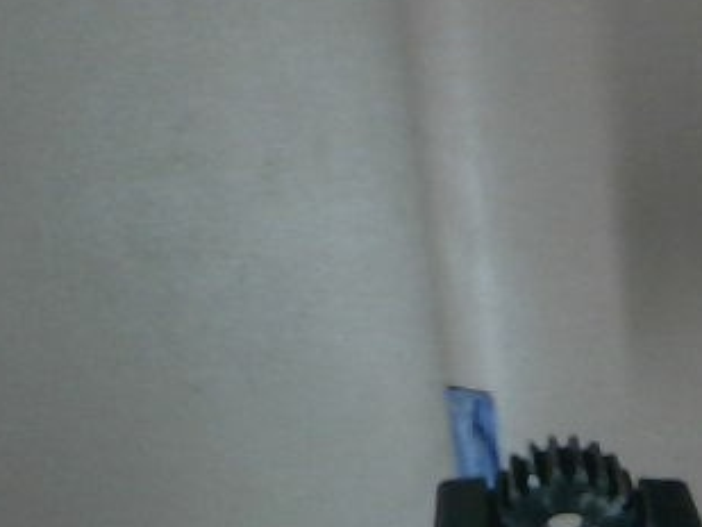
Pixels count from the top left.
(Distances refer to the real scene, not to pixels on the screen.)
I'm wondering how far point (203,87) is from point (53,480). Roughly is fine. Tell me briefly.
Just about 9 cm.
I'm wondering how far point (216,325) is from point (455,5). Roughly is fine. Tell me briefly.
Just about 8 cm.
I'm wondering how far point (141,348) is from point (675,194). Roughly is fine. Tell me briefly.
Just about 12 cm.
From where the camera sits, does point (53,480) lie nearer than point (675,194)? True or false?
false
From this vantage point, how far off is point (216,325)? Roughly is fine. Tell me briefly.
About 23 cm from the camera.
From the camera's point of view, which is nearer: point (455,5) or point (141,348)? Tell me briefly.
Point (455,5) is nearer.
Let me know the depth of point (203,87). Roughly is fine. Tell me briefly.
It's roughly 22 cm from the lens.
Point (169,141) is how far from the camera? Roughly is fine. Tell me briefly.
About 22 cm from the camera.
